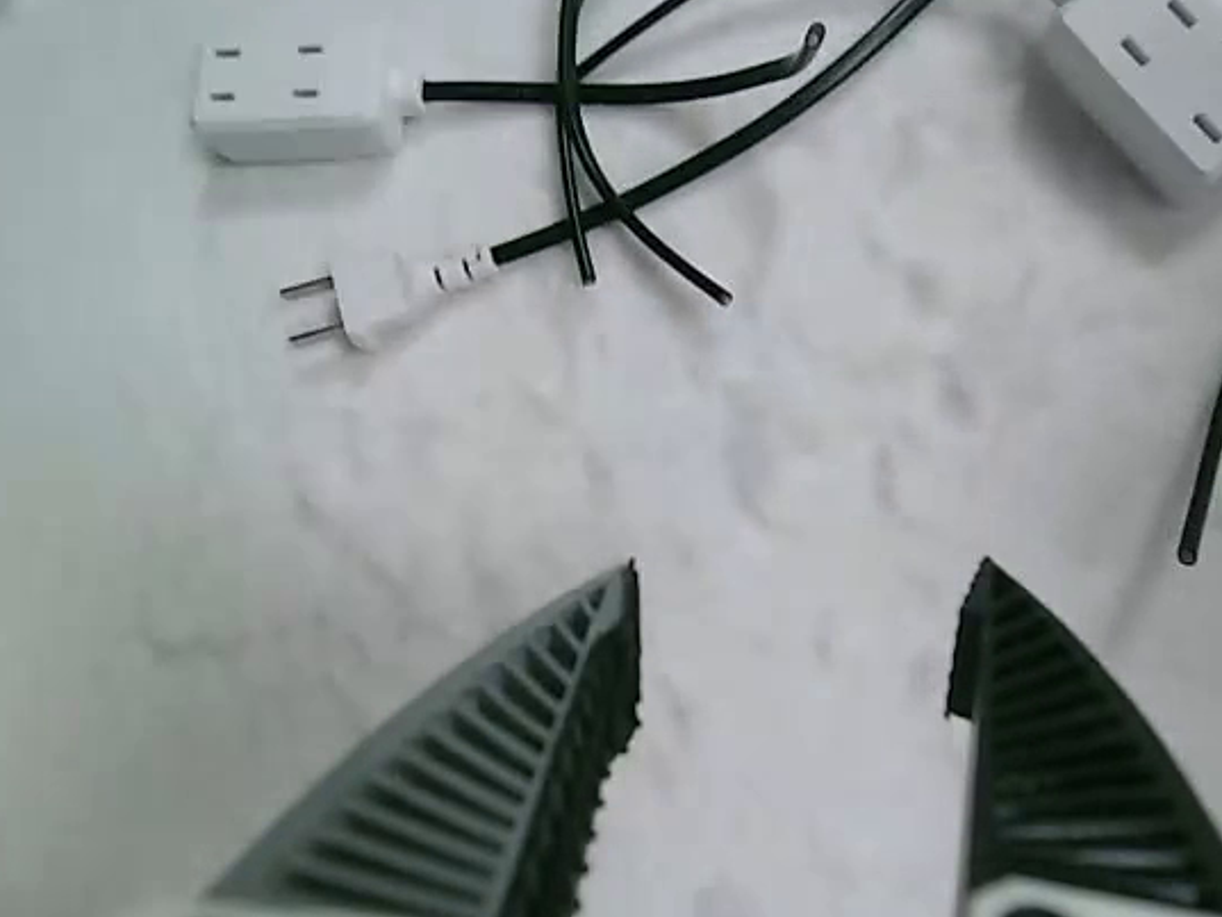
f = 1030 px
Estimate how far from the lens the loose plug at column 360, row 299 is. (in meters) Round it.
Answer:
It's roughly 0.25 m from the lens.
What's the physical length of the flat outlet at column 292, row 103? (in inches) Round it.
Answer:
2 in or so.
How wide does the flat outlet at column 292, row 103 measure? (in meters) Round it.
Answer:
About 0.03 m across.
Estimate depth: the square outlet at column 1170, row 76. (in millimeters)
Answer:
Approximately 210 mm.
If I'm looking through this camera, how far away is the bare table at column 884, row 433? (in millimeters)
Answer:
Looks like 228 mm.
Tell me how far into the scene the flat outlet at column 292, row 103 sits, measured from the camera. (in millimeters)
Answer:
The flat outlet at column 292, row 103 sits about 252 mm away.
